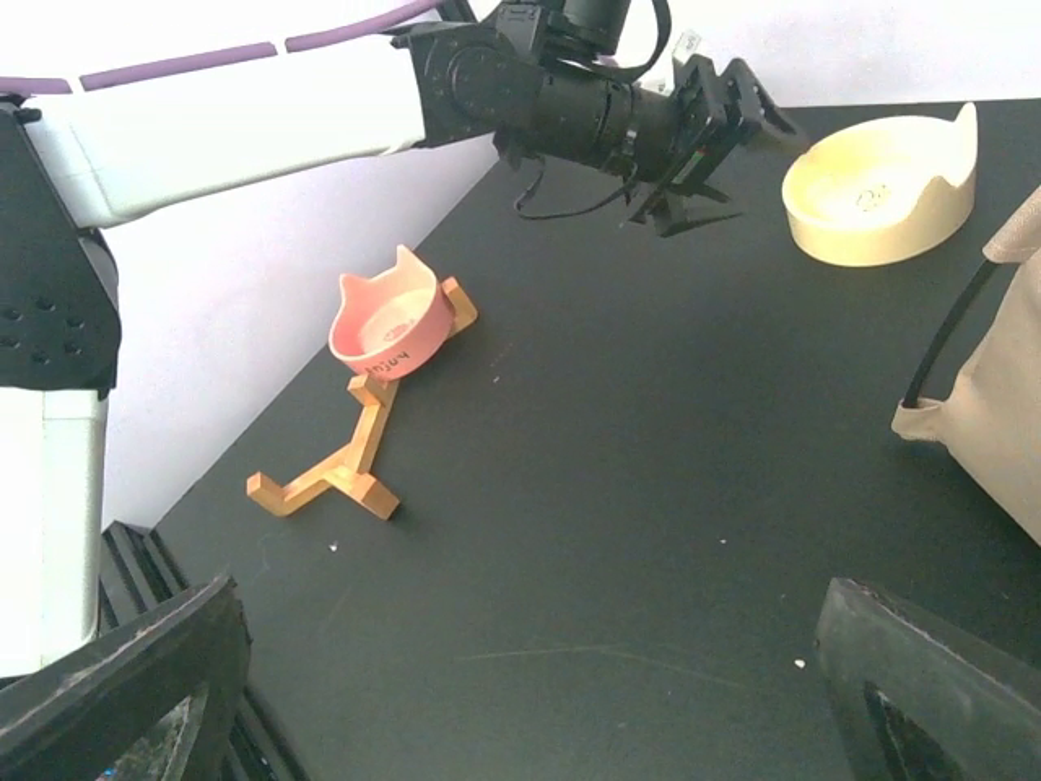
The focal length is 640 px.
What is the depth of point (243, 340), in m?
0.768
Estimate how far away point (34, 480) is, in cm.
34.3
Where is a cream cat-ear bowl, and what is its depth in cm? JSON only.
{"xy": [880, 191], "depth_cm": 49.0}
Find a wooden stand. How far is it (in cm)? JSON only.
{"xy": [345, 472], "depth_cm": 55.8}
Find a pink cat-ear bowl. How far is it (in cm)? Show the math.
Location: (387, 324)
Endpoints: (329, 347), (441, 291)
Apparent span = √((441 - 329)² + (347 - 291)²) = 125 px
Real span ≈ 12.9 cm
Depth = focal length × real span / apparent span = 640 × 12.9 / 125 = 66.0 cm
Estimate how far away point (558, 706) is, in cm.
37.0
